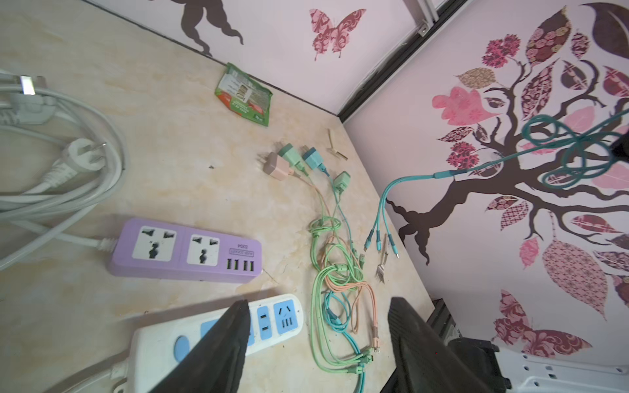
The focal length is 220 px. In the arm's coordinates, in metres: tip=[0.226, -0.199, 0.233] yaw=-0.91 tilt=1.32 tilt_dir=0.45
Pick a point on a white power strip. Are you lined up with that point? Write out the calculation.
White power strip: at (162, 343)
Spot straight below the gripper: (170, 374)
Gap right in the picture ~ -0.022 m
Gap up in the picture ~ 0.017 m
Picture right, in the arm's axes = (cos(yaw), sin(yaw)) = (cos(-0.91), sin(-0.91)) = (0.614, -0.790)
Picture up, in the arm's axes = (-sin(yaw), cos(yaw)) = (0.790, 0.614)
Move = gap right * picture right + gap up * picture up = -0.022 * (0.614, -0.790) + 0.017 * (0.790, 0.614) = (0.000, 0.028) m
New position = tip + move = (0.226, -0.199) + (0.000, 0.028) = (0.226, -0.171) m
Length of the move = sqrt(0.000**2 + 0.028**2) = 0.028 m
Lined up (within 0.02 m)? 0.028 >= 0.02, so no
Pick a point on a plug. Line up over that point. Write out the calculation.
Plug: at (276, 168)
Spot straight below the gripper: (170, 374)
Gap right in the picture ~ 0.057 m
Gap up in the picture ~ 0.304 m
Picture right, in the arm's axes = (cos(yaw), sin(yaw)) = (cos(-0.91), sin(-0.91)) = (0.614, -0.790)
Picture up, in the arm's axes = (-sin(yaw), cos(yaw)) = (0.790, 0.614)
Move = gap right * picture right + gap up * picture up = 0.057 * (0.614, -0.790) + 0.304 * (0.790, 0.614) = (0.275, 0.142) m
New position = tip + move = (0.226, -0.199) + (0.275, 0.142) = (0.501, -0.057) m
Length of the move = sqrt(0.275**2 + 0.142**2) = 0.309 m
Lined up before moving (within 0.02 m)? 0.309 >= 0.02, so no
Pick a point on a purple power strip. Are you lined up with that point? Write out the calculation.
Purple power strip: at (160, 250)
Spot straight below the gripper: (170, 374)
Gap right in the picture ~ -0.058 m
Gap up in the picture ~ 0.091 m
Picture right, in the arm's axes = (cos(yaw), sin(yaw)) = (cos(-0.91), sin(-0.91)) = (0.614, -0.790)
Picture up, in the arm's axes = (-sin(yaw), cos(yaw)) = (0.790, 0.614)
Move = gap right * picture right + gap up * picture up = -0.058 * (0.614, -0.790) + 0.091 * (0.790, 0.614) = (0.036, 0.102) m
New position = tip + move = (0.226, -0.199) + (0.036, 0.102) = (0.262, -0.097) m
Length of the move = sqrt(0.036**2 + 0.102**2) = 0.108 m
Lined up (within 0.02 m)? 0.108 >= 0.02, so no
